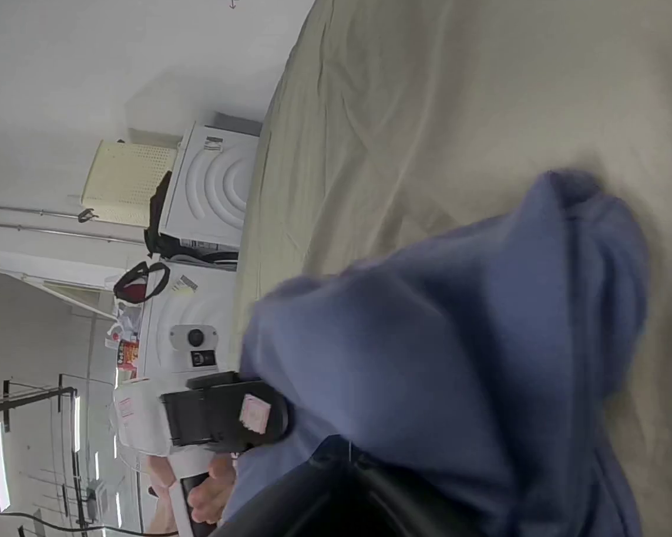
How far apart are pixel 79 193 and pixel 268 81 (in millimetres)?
1643

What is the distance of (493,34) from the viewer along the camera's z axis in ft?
0.338

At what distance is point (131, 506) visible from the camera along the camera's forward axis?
443.7 centimetres

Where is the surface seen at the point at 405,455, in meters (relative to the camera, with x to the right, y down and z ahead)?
(0.019, 0.051, 0.080)

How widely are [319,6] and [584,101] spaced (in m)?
0.769

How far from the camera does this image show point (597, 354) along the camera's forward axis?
0.062m

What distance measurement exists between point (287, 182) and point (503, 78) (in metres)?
0.375

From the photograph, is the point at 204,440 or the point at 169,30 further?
the point at 169,30

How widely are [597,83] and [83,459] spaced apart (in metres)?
7.490

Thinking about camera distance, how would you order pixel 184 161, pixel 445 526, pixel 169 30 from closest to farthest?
pixel 445 526 < pixel 169 30 < pixel 184 161

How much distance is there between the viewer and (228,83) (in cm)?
130.1

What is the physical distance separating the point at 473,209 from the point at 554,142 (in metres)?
0.038

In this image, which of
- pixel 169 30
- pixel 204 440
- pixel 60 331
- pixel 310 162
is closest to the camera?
pixel 204 440

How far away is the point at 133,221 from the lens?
1.567 m

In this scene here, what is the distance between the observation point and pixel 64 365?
5.091 m

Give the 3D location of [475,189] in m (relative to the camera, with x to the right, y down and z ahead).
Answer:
(0.049, -0.029, 0.110)

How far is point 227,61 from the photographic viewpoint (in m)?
1.175

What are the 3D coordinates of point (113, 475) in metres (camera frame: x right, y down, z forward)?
(-4.321, 3.798, 4.581)

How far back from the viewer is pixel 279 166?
1.861 ft

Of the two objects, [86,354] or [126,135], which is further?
[86,354]

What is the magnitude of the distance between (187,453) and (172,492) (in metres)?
0.060

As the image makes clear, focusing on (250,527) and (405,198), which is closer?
(250,527)

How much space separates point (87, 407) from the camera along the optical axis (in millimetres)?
4795
